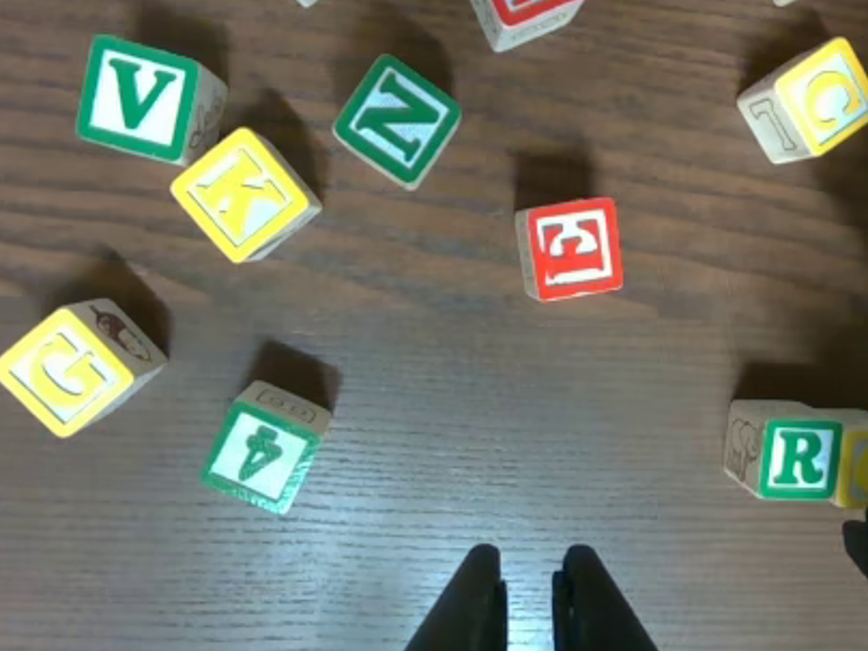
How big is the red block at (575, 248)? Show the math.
Physical span ≈ 3.2 cm
Edges: (522, 257), (618, 242)
Apparent span = √((618 − 522)² + (257 − 242)²) = 97 px
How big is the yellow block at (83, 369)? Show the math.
Physical span ≈ 3.4 cm
Edges: (41, 320), (118, 410)
Apparent span = √((118 − 41)² + (410 − 320)²) = 118 px
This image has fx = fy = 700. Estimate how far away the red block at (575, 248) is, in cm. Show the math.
Distance from the camera = focal length × physical span ÷ apparent span = 700 × 3.2 ÷ 97 = 23.1 cm
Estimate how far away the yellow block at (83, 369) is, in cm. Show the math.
Distance from the camera = focal length × physical span ÷ apparent span = 700 × 3.4 ÷ 118 = 20.2 cm
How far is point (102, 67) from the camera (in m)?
0.20
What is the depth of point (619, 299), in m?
0.26
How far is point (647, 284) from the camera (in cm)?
26.4
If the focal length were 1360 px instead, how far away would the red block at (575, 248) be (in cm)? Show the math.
Distance from the camera = focal length × physical span ÷ apparent span = 1360 × 3.2 ÷ 97 = 44.9 cm
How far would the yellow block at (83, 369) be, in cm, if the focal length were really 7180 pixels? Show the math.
Distance from the camera = focal length × physical span ÷ apparent span = 7180 × 3.4 ÷ 118 = 206.9 cm
